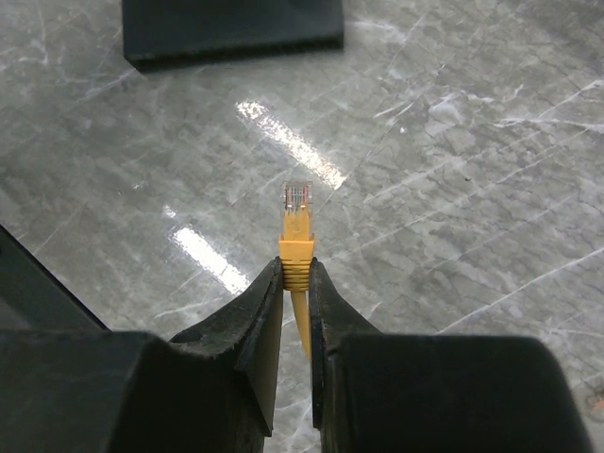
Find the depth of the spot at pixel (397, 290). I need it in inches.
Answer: 10.4 inches
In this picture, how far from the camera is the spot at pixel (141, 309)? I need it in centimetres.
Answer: 27.4 centimetres
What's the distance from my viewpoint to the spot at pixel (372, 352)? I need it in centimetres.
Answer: 3.3 centimetres
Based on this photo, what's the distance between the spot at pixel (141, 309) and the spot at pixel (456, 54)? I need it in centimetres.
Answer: 30.1 centimetres
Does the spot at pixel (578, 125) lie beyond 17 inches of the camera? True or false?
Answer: false
